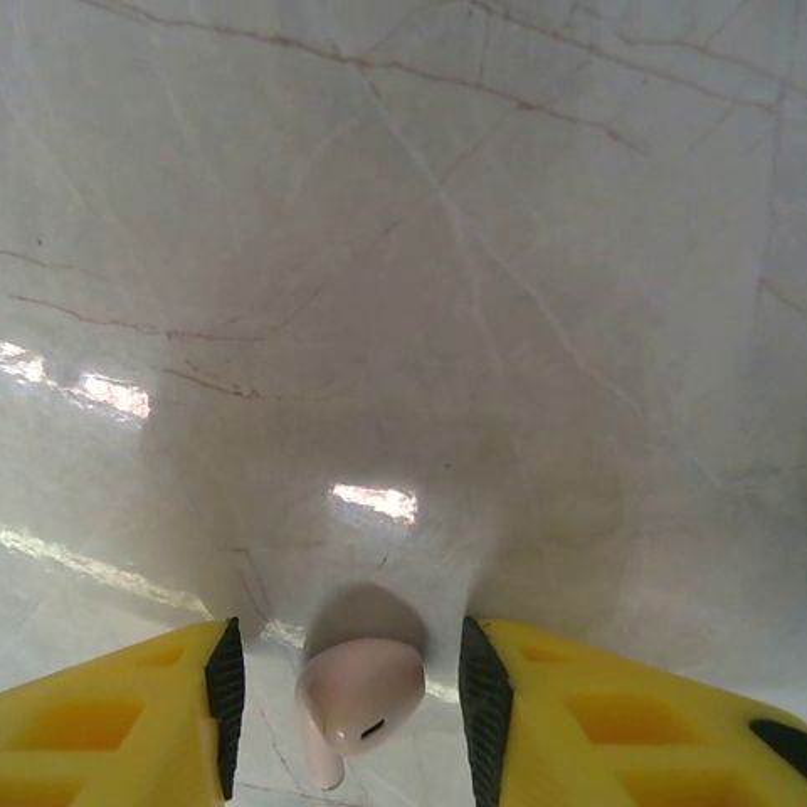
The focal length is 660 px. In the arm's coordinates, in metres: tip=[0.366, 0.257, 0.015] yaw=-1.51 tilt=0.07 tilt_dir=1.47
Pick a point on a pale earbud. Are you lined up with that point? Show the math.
Pale earbud: pixel (357, 696)
Spot straight below the gripper: (350, 655)
Error right in the picture ≈ 0.001 m
Error up in the picture ≈ 0.000 m
Picture right, in the arm's axes = (cos(yaw), sin(yaw)) = (cos(-1.51), sin(-1.51)) = (0.061, -0.998)
Picture up, in the arm's axes = (-sin(yaw), cos(yaw)) = (0.998, 0.061)
Move = error right · picture right + error up · picture up = 0.001 · (0.061, -0.998) + 0.000 · (0.998, 0.061) = (0.000, -0.001) m
Goal = tip + move = (0.366, 0.257) + (0.000, -0.001) = (0.366, 0.256) m
Distance to move = √(0.000² + (-0.001)²) = 0.001 m
Lined up (within 0.02 m)? 0.001 < 0.02, so yes
